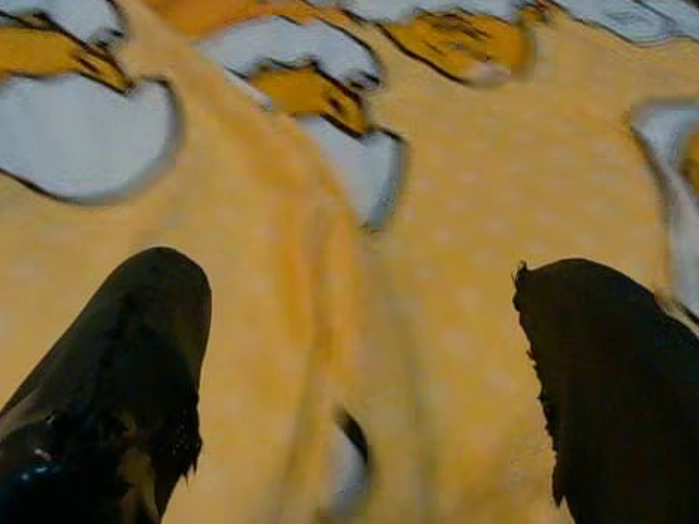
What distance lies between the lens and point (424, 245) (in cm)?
31.2

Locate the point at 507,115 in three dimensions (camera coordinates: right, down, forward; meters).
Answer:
(0.103, -0.096, 0.395)

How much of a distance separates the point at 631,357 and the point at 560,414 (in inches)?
0.75

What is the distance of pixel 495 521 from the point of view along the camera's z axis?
0.25 m

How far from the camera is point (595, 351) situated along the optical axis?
82 mm

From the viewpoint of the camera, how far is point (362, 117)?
0.38 meters

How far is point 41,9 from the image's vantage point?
0.38 metres

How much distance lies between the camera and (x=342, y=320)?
0.25m

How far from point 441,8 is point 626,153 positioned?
0.22 metres

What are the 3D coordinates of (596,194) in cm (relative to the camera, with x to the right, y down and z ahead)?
(13.9, -3.8, 34.6)

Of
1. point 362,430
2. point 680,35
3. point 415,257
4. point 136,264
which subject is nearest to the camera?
point 136,264

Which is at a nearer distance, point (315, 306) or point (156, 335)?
point (156, 335)

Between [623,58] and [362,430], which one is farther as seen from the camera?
[623,58]

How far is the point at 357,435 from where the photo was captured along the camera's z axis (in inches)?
9.24

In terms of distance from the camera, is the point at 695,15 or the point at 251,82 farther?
the point at 695,15

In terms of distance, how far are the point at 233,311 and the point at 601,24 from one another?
1.395 ft

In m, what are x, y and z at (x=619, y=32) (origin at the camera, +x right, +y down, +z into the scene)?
(0.223, -0.190, 0.499)

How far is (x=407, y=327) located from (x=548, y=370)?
7.19 inches

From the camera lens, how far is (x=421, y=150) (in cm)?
36.4

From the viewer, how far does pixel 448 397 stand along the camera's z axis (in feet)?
0.85

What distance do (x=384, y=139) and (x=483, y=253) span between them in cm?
10.1

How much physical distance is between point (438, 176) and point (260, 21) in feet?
0.71

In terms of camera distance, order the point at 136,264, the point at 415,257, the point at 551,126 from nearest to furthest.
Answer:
the point at 136,264 < the point at 415,257 < the point at 551,126
